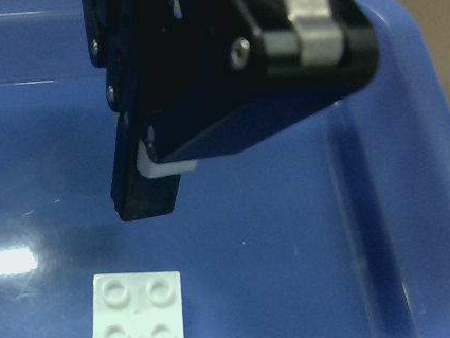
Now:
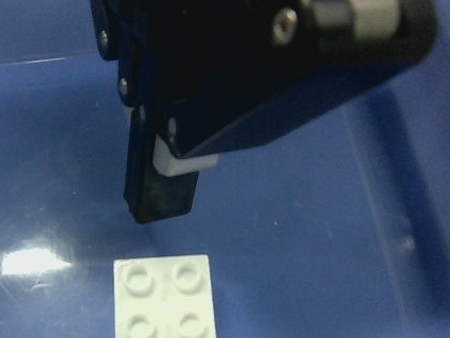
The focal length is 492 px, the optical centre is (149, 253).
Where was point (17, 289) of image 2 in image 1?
[3, 298]
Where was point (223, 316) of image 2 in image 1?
[193, 326]
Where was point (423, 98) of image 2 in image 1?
[381, 129]
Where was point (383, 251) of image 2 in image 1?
[341, 270]
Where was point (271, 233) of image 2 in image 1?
[239, 251]
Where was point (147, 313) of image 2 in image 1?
[123, 323]
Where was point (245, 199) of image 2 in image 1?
[216, 218]
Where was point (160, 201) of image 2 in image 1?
moved
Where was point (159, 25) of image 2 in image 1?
moved
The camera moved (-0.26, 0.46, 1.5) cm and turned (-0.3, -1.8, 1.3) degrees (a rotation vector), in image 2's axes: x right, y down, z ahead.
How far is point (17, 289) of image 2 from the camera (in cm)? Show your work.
In image 1: (3, 298)
Lens distortion: small
Corrected for the turn = (3, 298) rotated by (0.3, 1.8, -1.3) degrees = (21, 298)
Disparity in y = 298 - 289 = 9 px, too small to triangulate
Depth by eye ≈ 18.5 cm
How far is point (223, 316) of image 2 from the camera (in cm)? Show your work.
In image 1: (193, 326)
Lens distortion: small
Corrected for the turn = (193, 326) rotated by (0.3, 1.8, -1.3) degrees = (210, 322)
Disparity in x = 210 - 223 = -13 px
Pixels from centre = 210 - 149 = 61 px
Depth = (focal length * move right - pixels from centre * move ahead) / disparity = (492 * (-0.26) - 61 * 1.5) / (-13) = (-127.92 - 91.5) / (-13) = -219.42 / (-13) = 16.9 cm
